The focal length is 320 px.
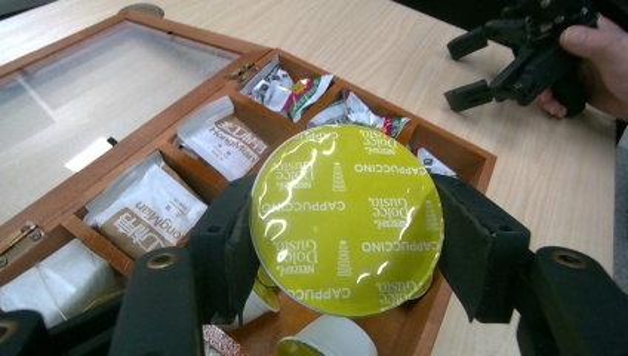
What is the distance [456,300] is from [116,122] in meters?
0.286

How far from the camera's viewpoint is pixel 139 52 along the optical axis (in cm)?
30.1

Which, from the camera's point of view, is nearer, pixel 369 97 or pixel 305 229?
pixel 305 229

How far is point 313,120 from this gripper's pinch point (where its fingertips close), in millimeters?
116

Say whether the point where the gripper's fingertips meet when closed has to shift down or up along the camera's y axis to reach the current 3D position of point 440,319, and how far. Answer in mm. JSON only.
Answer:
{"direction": "down", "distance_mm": 63}

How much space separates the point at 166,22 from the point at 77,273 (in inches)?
9.92

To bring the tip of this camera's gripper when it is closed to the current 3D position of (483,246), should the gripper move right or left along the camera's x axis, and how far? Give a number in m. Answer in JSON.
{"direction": "right", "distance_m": 0.027}

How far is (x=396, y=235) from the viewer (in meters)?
0.088

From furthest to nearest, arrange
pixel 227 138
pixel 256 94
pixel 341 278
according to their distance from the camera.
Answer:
pixel 256 94
pixel 227 138
pixel 341 278

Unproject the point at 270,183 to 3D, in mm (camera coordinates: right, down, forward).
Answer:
(-12, 2, 91)

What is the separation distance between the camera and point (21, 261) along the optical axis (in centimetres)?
15.4

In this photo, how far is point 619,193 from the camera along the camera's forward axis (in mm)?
286

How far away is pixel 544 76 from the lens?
0.907ft

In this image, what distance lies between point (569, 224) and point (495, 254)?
25.8 cm

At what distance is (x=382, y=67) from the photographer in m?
0.359

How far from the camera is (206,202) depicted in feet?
0.670

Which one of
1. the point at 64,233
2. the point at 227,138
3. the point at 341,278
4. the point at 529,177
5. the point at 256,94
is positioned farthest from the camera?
the point at 529,177

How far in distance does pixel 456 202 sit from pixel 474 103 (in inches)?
10.38

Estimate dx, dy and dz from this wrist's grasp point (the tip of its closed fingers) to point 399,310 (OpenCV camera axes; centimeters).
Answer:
(4.4, 7.8, 9.1)

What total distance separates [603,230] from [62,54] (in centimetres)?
49.2

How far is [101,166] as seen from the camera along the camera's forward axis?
18.7cm

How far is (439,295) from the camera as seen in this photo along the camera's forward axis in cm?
16.4

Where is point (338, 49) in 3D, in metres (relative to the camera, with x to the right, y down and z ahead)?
(0.030, -0.147, 0.368)

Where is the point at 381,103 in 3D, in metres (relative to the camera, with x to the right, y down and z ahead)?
(0.052, -0.056, 0.244)

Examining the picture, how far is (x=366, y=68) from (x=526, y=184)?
19.4 centimetres

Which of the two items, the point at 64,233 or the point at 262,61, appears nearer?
the point at 64,233

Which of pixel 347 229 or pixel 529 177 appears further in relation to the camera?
pixel 529 177
